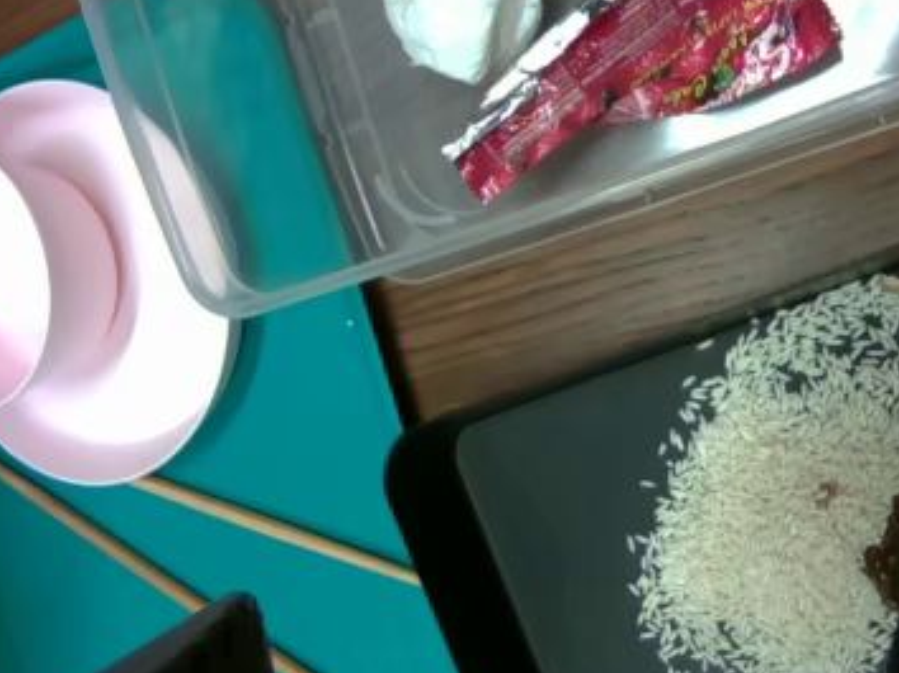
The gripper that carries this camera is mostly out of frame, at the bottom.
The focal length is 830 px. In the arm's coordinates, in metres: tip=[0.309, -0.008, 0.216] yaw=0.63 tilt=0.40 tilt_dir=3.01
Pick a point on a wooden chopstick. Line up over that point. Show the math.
Wooden chopstick: at (100, 537)
Where the gripper would land: (751, 345)
Offset right in the picture ≈ -0.322 m
Offset up in the picture ≈ -0.117 m
Picture right, in the arm's axes = (cos(yaw), sin(yaw)) = (cos(0.63), sin(0.63)) = (0.808, 0.589)
Picture up, in the arm's axes = (-sin(yaw), cos(yaw)) = (-0.589, 0.808)
Move = offset right × picture right + offset up × picture up = -0.322 × (0.808, 0.589) + (-0.117) × (-0.589, 0.808) = (-0.191, -0.284) m
New position = tip + move = (0.309, -0.008) + (-0.191, -0.284) = (0.118, -0.292) m
Length of the move = √((-0.191)² + (-0.284)²) = 0.342 m
Lined up already (within 0.02 m)? 0.342 ≥ 0.02, so no
